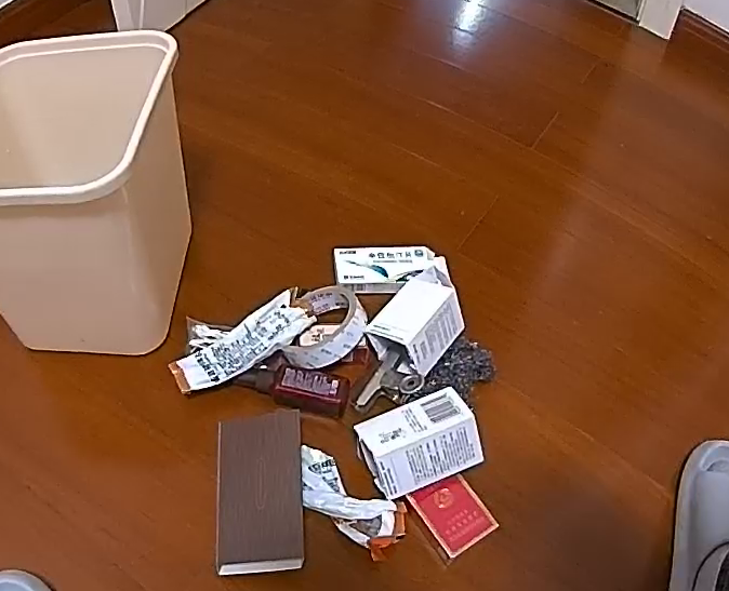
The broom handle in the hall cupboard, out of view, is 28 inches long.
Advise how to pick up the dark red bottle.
Grip it gently around its body and keep it upright once lifted in case it leaks.
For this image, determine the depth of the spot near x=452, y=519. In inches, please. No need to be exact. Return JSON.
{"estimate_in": 22}
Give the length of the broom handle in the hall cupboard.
The broom handle is 28 inches long.
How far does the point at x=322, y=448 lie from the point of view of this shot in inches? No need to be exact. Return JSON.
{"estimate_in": 24}
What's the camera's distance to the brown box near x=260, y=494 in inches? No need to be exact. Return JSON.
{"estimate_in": 21}
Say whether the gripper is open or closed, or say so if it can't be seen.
No gripper is visible
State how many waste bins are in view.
One
